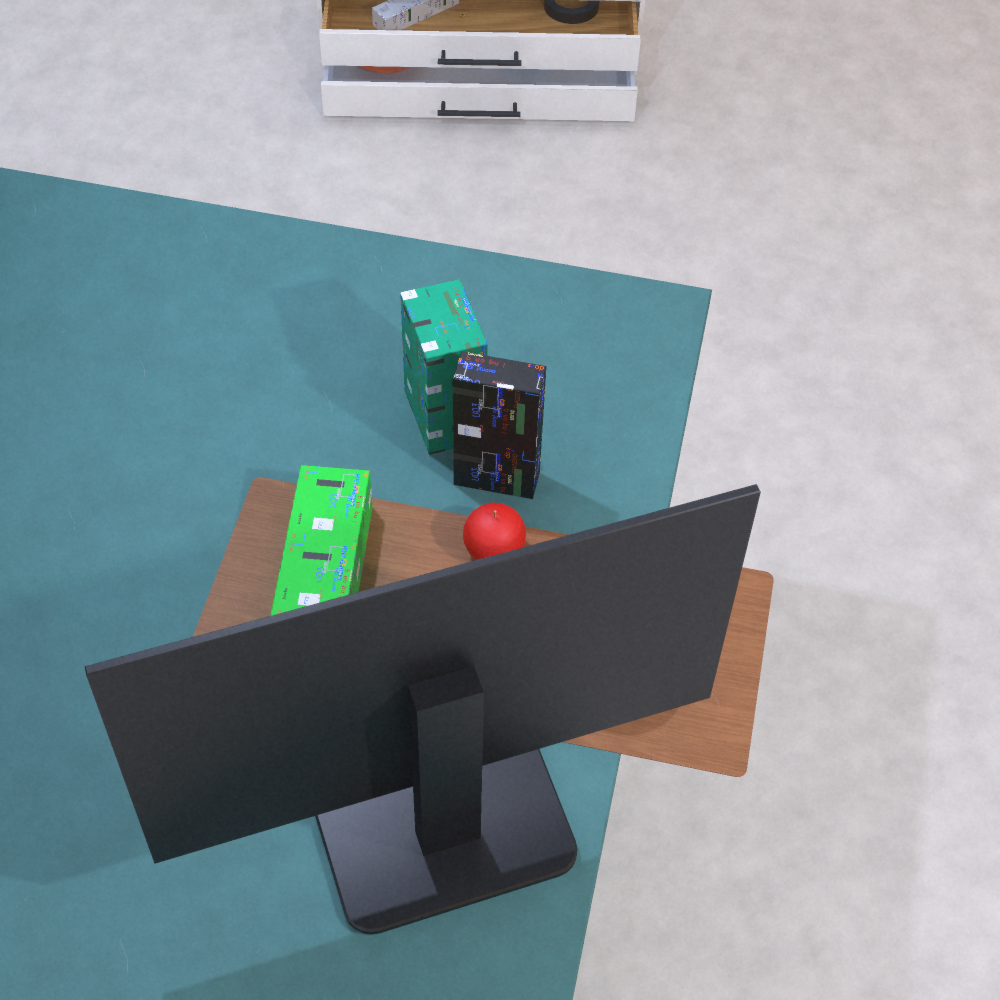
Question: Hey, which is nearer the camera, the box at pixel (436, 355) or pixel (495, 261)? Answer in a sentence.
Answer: The box at pixel (436, 355) is nearer the lens.

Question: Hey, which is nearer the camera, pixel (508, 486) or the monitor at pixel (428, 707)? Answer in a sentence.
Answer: The monitor at pixel (428, 707) is nearer the lens.

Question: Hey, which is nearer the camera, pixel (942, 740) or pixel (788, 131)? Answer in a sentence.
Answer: Pixel (942, 740) is nearer the lens.

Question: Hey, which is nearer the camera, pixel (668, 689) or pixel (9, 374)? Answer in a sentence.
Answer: Pixel (668, 689) is nearer the lens.

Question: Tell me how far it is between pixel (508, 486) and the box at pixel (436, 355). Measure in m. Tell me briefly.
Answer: 0.17 metres

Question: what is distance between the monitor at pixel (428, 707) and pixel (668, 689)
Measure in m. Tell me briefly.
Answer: approx 0.27 metres

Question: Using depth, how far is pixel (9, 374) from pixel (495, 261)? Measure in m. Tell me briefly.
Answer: Just about 0.57 metres.

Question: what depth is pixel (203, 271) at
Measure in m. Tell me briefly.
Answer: Somewhere near 1.94 metres.

